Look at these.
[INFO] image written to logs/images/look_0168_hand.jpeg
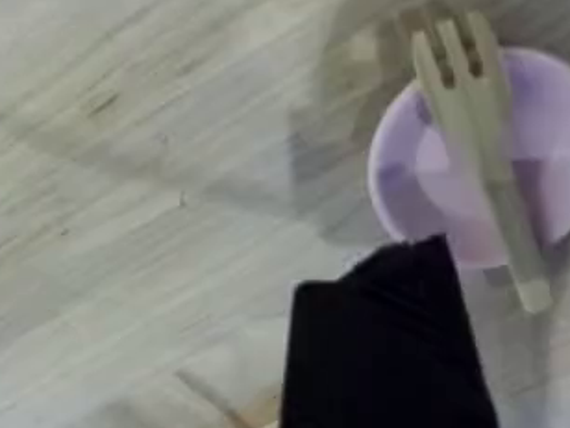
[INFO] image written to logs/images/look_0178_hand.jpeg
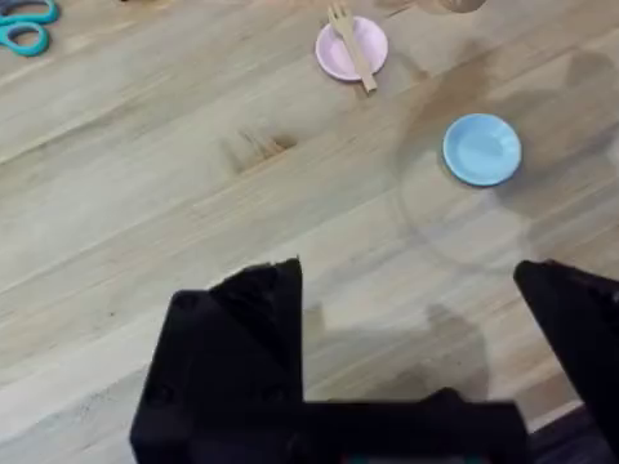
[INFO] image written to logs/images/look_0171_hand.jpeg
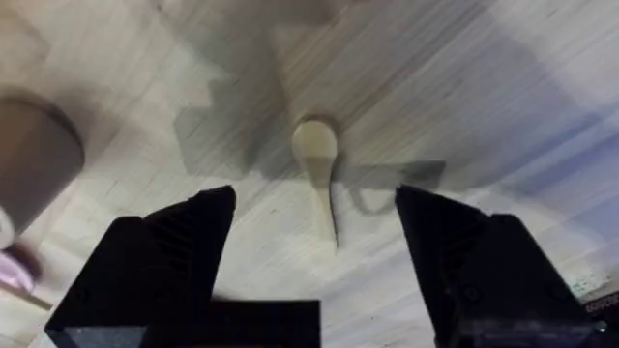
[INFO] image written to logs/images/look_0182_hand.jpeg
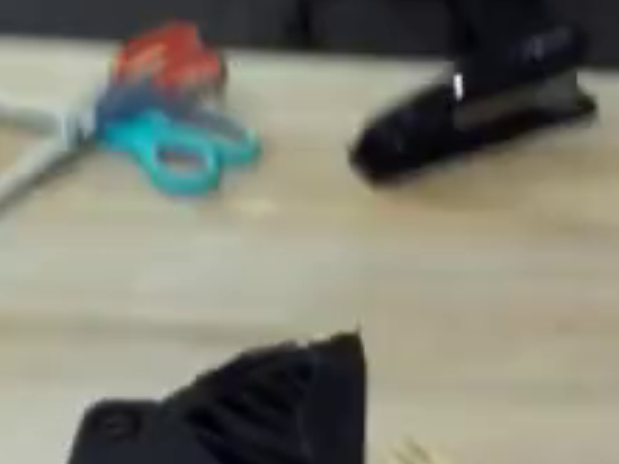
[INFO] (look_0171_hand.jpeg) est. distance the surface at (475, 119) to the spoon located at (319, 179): 9.0 cm
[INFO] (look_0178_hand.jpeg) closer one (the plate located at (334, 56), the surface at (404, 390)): the surface at (404, 390)
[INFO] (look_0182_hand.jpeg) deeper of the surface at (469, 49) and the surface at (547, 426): the surface at (469, 49)
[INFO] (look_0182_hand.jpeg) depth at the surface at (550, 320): 56.0 cm
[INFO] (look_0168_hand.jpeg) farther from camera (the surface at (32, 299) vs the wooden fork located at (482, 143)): the surface at (32, 299)
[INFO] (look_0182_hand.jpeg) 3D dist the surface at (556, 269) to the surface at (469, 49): 181.7 cm
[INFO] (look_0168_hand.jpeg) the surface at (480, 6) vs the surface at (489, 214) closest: the surface at (480, 6)
